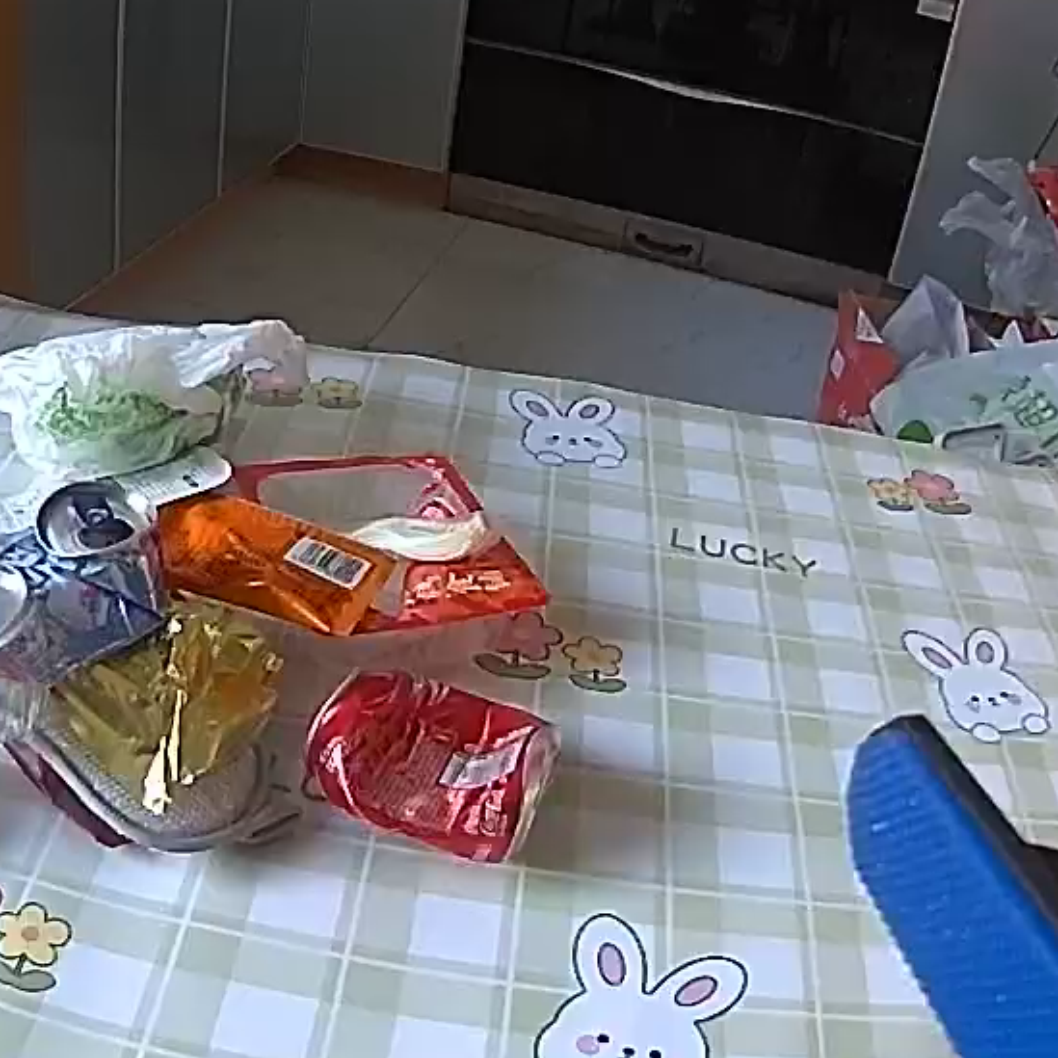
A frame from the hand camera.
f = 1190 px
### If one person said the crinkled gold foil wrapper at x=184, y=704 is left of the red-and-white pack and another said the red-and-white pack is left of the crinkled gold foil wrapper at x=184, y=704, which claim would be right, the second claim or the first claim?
The first claim

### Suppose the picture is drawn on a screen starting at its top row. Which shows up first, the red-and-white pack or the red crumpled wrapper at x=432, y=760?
The red-and-white pack

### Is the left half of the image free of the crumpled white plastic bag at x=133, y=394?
No

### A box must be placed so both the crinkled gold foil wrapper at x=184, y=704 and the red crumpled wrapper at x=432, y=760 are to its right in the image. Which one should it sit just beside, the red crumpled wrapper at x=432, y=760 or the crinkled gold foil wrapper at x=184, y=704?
The crinkled gold foil wrapper

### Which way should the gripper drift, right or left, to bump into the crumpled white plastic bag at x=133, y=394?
Left

